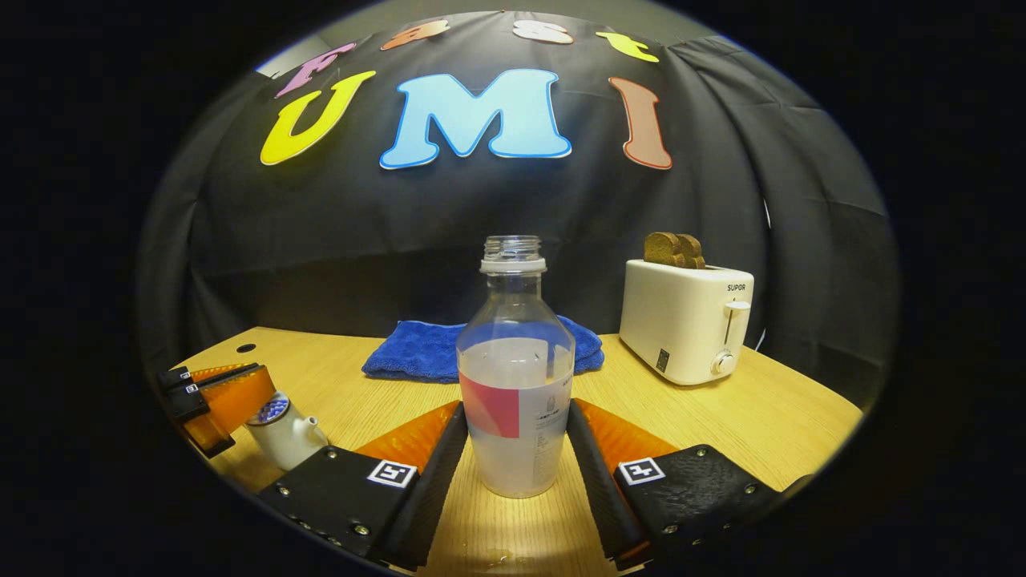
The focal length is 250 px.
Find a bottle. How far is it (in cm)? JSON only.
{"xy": [515, 341], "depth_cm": 10.1}
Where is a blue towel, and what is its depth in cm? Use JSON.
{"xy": [414, 355], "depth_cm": 33.4}
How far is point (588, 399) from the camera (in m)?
0.268
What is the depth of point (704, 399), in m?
0.225
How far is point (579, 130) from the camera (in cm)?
40.0
